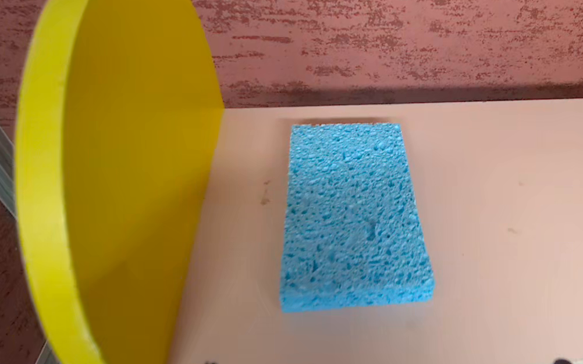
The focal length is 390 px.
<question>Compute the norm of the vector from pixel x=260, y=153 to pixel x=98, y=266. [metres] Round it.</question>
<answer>0.15</answer>
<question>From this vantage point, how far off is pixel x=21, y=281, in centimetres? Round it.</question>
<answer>68</answer>
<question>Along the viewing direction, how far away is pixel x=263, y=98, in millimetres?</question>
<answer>520</answer>
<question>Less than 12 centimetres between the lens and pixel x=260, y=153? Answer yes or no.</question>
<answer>no</answer>
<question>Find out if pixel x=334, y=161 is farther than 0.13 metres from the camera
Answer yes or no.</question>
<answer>yes</answer>
